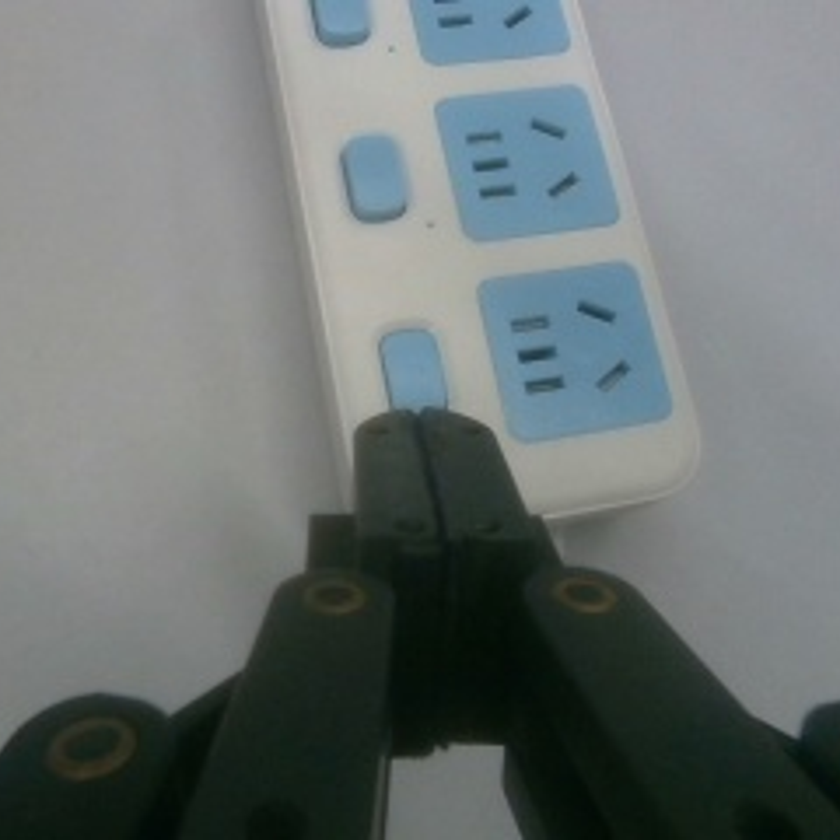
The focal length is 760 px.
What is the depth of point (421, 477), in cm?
9.1
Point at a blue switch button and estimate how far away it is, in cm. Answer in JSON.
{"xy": [372, 166], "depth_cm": 15.4}
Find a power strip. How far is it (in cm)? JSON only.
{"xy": [491, 320], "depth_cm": 15.0}
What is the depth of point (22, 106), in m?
0.18
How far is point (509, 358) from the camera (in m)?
0.15
